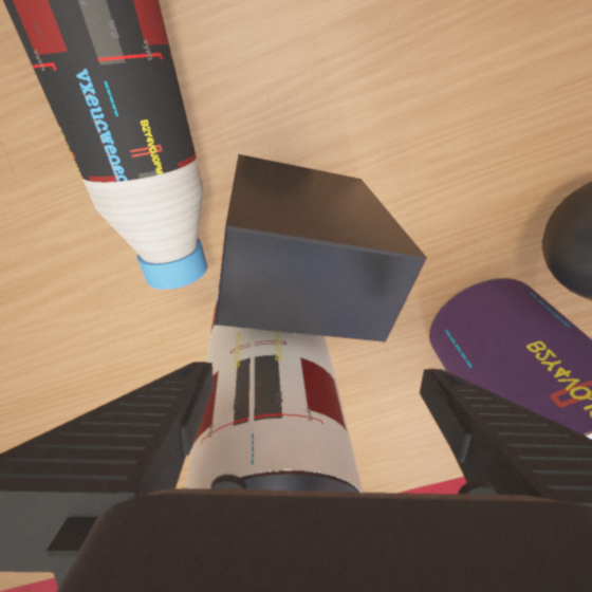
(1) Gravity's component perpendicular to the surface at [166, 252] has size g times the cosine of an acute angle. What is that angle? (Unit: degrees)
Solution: 24 deg
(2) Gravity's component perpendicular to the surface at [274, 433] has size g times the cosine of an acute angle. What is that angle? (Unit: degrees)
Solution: 90 deg
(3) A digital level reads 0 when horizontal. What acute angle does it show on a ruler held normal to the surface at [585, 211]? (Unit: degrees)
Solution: 0 deg
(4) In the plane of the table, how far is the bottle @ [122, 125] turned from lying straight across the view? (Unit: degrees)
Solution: 85 deg
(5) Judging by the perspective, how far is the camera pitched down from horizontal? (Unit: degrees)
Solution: 54 deg
